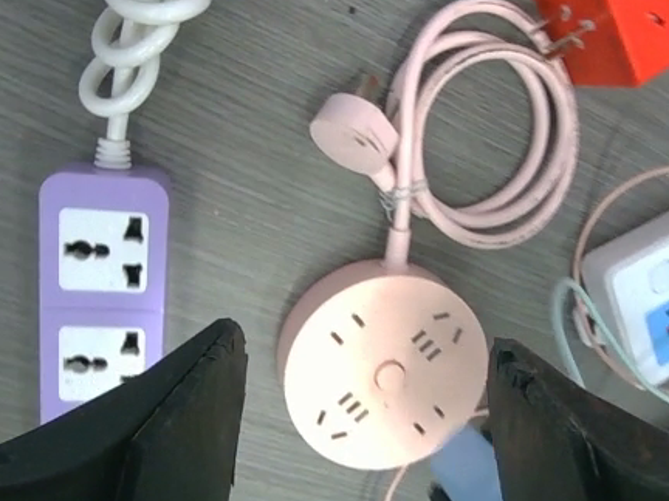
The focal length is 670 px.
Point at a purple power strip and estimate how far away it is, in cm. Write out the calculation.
Location: (104, 207)
Endpoints: (39, 293), (164, 293)
Size in the image = 164 − 39 = 125 px
Physical size ≈ 4.9 cm
Distance = focal length × physical size / size in the image = 670 × 4.9 / 125 = 26.3 cm
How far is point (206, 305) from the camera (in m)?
0.318
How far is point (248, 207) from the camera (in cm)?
31.1
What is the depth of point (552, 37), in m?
0.322
